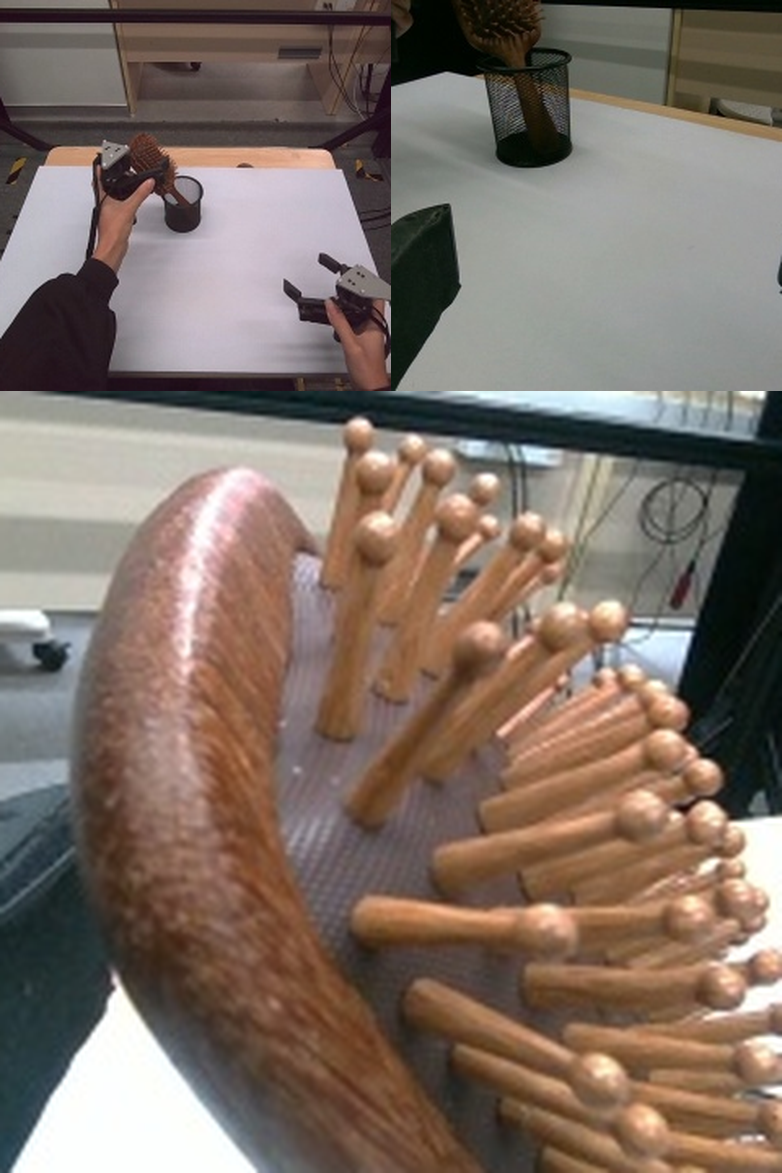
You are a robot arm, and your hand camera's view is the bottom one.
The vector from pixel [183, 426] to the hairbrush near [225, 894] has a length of 49.5 inches.
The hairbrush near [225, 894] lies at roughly 1.8 inches from the camera.
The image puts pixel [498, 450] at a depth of 52.6 inches.
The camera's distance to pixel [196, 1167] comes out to 9.9 inches.
